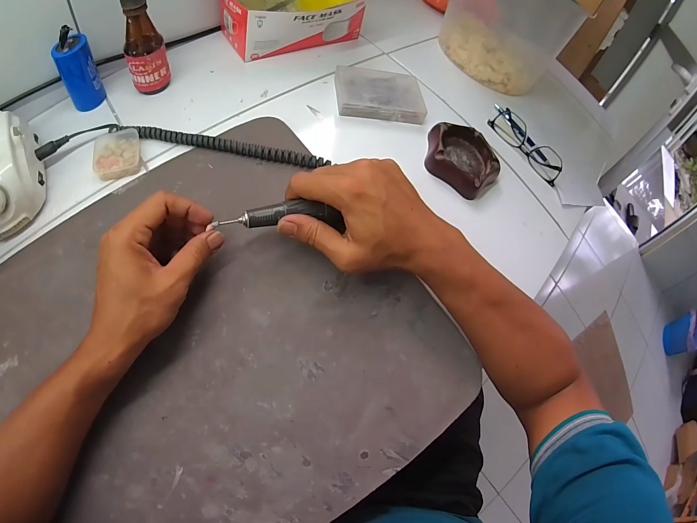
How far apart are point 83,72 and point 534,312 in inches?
22.48

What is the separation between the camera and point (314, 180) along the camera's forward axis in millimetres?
292

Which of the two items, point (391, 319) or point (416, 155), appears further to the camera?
point (416, 155)

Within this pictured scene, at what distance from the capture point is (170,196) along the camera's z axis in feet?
0.828

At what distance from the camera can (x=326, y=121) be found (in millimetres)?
409

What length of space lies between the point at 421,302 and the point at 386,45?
42.3cm

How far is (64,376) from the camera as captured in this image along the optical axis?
19.5 cm

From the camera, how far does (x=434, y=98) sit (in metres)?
0.479

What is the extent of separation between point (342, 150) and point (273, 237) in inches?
5.16

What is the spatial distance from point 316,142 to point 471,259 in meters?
0.215

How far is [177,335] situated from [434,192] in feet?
1.051

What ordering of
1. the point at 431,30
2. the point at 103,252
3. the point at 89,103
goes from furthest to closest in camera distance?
the point at 431,30 > the point at 89,103 > the point at 103,252

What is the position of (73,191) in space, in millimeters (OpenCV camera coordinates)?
(-306, -73, 305)

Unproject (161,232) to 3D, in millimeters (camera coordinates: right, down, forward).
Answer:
(-166, -24, 286)

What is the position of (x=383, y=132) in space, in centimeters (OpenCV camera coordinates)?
(4.8, -16.0, 42.5)

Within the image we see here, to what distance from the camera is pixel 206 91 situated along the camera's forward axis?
0.392m

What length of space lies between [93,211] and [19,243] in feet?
0.345

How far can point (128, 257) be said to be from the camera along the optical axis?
0.225m

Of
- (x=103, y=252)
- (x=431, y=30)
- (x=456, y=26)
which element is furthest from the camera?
(x=431, y=30)

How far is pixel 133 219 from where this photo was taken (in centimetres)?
23.0

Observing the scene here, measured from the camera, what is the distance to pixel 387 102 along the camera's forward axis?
42.3 centimetres

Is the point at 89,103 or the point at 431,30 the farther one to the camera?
the point at 431,30

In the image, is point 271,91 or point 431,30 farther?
point 431,30
